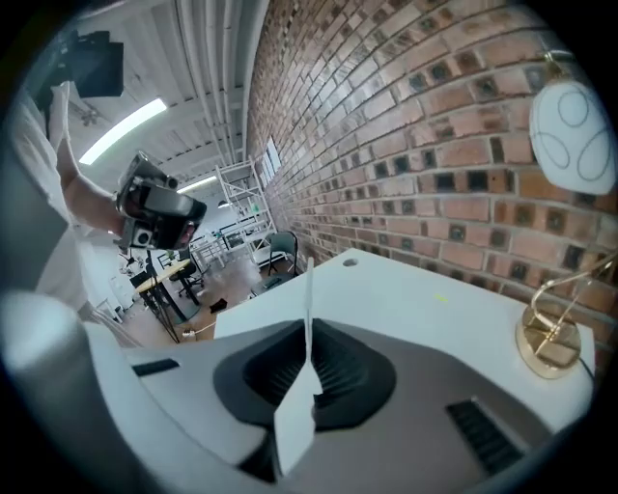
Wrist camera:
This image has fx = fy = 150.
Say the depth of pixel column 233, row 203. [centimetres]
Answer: 244.6cm, roughly.
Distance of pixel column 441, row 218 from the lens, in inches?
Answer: Approximately 11.6in.
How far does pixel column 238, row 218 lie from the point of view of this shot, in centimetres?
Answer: That's 256.5cm.
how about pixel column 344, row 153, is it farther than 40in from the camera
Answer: No
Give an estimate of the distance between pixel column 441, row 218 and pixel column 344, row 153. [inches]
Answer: Approximately 16.3in.
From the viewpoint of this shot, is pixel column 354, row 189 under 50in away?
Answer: Yes
